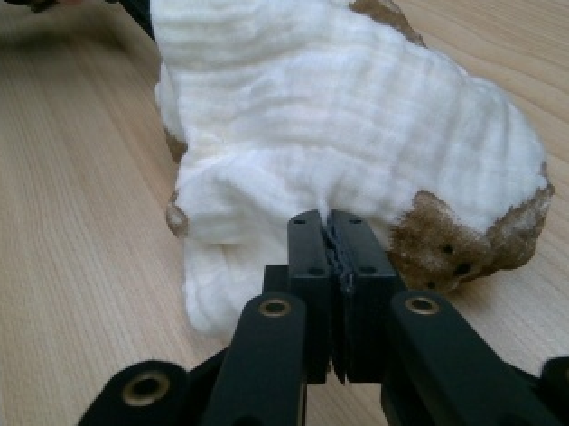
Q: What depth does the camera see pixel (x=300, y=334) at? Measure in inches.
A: 2.4 in
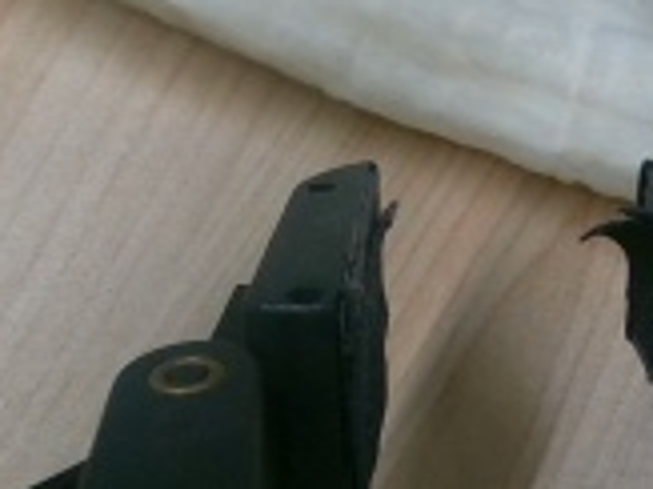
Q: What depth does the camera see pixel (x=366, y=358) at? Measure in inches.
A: 3.4 in
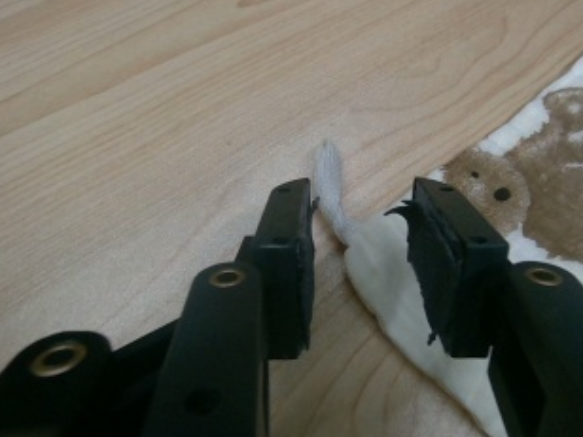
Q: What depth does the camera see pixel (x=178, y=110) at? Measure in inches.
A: 5.5 in
